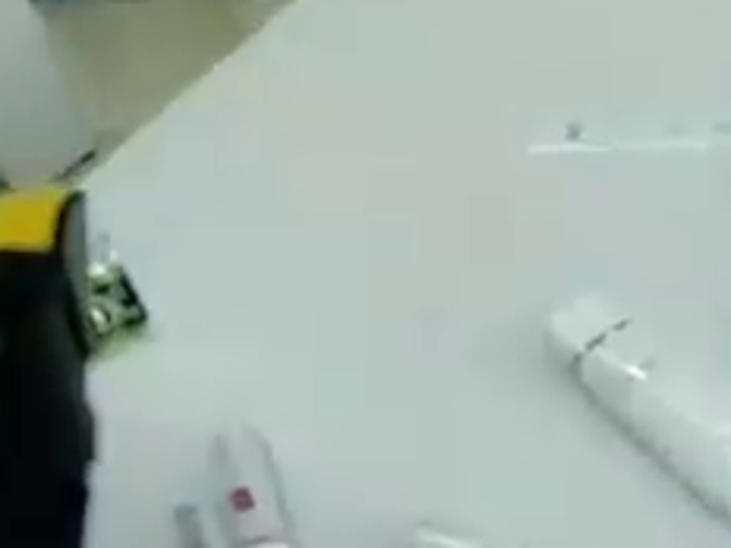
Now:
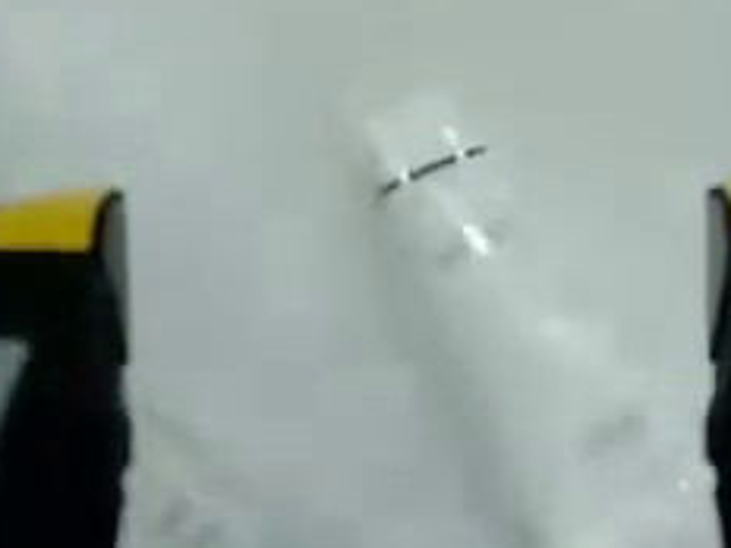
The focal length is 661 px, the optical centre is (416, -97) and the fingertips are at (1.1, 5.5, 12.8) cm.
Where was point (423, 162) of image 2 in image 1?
[591, 337]
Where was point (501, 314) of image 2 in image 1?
[671, 414]
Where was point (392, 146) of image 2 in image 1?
[571, 331]
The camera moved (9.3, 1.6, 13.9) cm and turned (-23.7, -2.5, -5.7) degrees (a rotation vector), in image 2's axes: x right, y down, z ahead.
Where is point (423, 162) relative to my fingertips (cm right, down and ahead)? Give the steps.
In image 1: (591, 337)
Lens distortion: too large to triangulate
Depth ≈ 24.0 cm
Right of the camera ≈ 0.3 cm
Down from the camera ≈ 9.9 cm
From the fingertips = (right, down, depth) - fingertips = (0.3, 9.9, 24.0) - (1.1, 5.5, 12.8) = (-0.8, 4.4, 11.2) cm
Between the fingers? no
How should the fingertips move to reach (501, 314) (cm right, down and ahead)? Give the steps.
In image 1: (671, 414)
Lens distortion: too large to triangulate
Depth ≈ 18.6 cm
Right of the camera ≈ 2.8 cm
Down from the camera ≈ 13.6 cm
From the fingertips = (right, down, depth) - fingertips = (2.8, 13.6, 18.6) - (1.1, 5.5, 12.8) = (1.7, 8.1, 5.8) cm
Between the fingers? no
